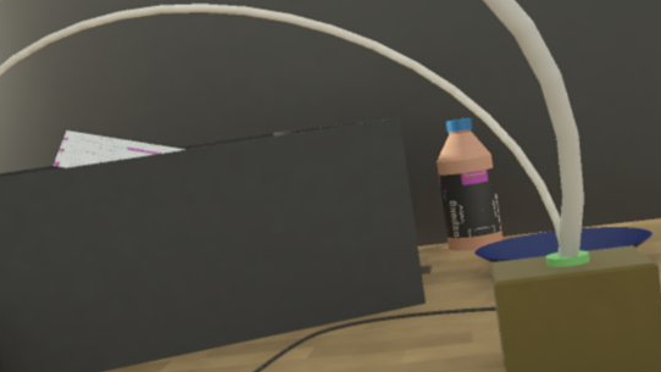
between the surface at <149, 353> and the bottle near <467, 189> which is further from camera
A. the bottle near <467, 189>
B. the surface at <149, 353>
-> A. the bottle near <467, 189>
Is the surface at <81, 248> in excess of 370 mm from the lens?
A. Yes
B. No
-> A. Yes
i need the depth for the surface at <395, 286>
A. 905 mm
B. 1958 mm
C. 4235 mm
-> A. 905 mm
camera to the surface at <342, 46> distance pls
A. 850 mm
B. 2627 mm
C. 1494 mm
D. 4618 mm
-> C. 1494 mm
